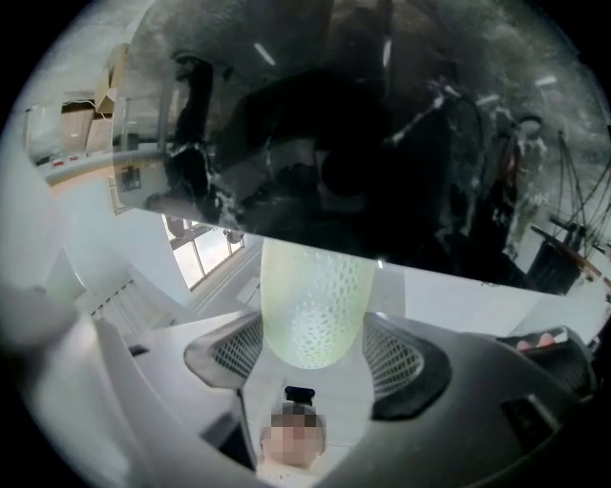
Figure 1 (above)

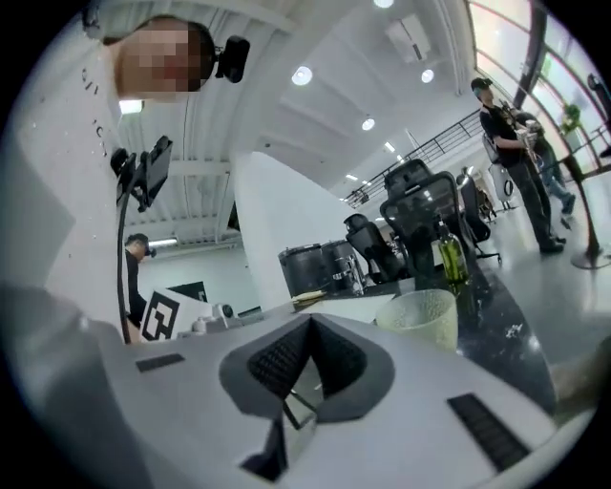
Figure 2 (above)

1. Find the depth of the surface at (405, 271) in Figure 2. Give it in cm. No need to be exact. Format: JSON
{"result_cm": 125}
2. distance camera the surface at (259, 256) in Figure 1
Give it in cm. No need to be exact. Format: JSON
{"result_cm": 609}
